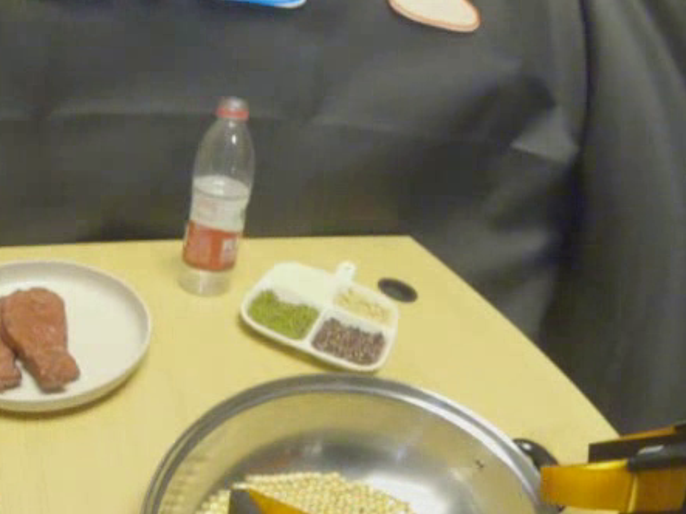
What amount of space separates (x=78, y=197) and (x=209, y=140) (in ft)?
0.694

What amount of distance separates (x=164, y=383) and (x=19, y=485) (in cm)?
16.8

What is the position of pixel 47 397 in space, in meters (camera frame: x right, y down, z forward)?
(-0.215, 0.124, 0.309)

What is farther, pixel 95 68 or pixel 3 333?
pixel 95 68

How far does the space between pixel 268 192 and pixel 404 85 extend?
297 millimetres

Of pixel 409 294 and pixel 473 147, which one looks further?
pixel 473 147

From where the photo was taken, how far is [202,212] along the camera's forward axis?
0.506 meters

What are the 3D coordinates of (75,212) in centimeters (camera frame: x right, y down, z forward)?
(-33.5, -6.9, 55.9)

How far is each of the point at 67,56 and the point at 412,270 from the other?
56.2 cm

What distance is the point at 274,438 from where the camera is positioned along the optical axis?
1.087ft

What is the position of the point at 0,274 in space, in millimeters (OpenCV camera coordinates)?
(-354, 19, 426)

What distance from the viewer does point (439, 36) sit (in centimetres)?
74.3

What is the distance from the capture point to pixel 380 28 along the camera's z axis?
0.680 meters

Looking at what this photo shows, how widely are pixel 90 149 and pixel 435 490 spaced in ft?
1.815

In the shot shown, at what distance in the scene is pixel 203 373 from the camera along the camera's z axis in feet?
1.416

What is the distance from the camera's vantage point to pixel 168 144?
0.588 meters

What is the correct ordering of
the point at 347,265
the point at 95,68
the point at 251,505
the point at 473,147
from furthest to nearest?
1. the point at 473,147
2. the point at 347,265
3. the point at 95,68
4. the point at 251,505

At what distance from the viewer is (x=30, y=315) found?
38.2 centimetres

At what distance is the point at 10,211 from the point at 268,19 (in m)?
0.446

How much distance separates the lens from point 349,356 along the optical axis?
0.486 metres

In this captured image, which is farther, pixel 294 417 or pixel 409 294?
pixel 409 294

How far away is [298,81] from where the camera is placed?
2.126 feet

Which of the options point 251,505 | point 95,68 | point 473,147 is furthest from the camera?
point 473,147
